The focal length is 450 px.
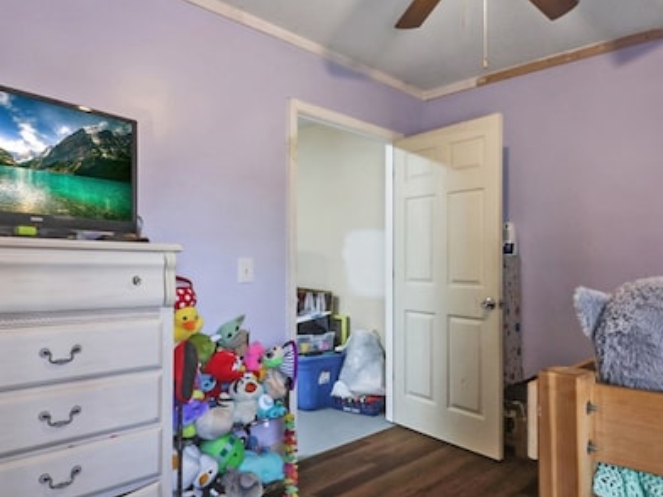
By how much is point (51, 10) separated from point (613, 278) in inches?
114

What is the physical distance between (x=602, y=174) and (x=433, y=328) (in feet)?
4.59

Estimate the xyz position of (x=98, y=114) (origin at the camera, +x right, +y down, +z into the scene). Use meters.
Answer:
(-0.86, -0.51, 1.86)

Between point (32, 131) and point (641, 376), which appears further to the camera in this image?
point (32, 131)

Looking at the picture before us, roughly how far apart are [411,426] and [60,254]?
2379 mm

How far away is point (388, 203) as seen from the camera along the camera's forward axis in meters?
3.27

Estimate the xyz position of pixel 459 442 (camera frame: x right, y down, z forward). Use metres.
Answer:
(0.82, 1.23, 2.70)

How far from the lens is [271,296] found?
2.48m

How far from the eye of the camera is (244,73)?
2.44 metres

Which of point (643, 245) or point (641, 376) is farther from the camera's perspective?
point (643, 245)

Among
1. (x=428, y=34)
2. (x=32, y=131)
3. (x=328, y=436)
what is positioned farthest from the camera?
(x=328, y=436)

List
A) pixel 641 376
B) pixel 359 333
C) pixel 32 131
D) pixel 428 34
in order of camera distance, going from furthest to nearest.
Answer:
1. pixel 359 333
2. pixel 428 34
3. pixel 32 131
4. pixel 641 376

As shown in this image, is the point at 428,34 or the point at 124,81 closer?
the point at 124,81

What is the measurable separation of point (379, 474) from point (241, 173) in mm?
1773

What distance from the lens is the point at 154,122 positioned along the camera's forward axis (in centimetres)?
215

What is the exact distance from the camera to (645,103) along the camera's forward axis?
2.26 m

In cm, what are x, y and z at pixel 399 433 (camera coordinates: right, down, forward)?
(48, 127, 297)

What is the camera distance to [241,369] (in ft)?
6.79

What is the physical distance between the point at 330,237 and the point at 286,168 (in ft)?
5.28

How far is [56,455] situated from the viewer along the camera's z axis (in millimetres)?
1512

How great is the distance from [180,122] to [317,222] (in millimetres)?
2139

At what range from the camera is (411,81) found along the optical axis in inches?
125

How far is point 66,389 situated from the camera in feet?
5.07
